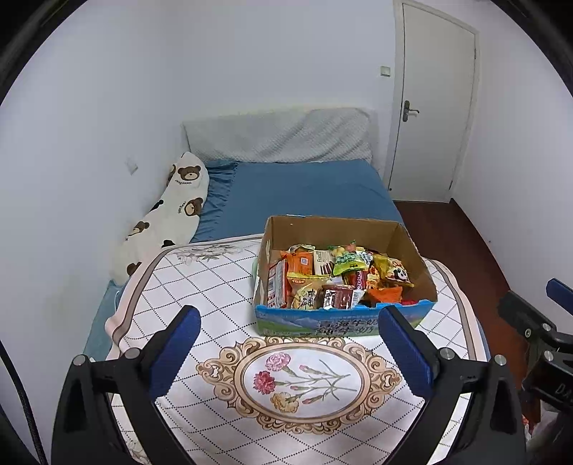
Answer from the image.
Query: Tell me how far into the scene the cardboard box seen at (324, 327) sits, measured from the camera. Measure in inches.
Result: 14.4 in
Query: The white checked cloth seen at (201, 285) vs the bear-print pillow seen at (168, 217): is the first one farther from the camera?
Result: no
Query: What's the camera depth reading for the white door seen at (433, 107)? Measure in inches.
Result: 51.0 in
Query: Which one is more in the foreground, point (347, 407) or the blue sheet seen at (303, 192)?
Result: point (347, 407)
Query: Determine whether point (461, 300) is positioned farther from the camera than point (414, 406).
Result: yes
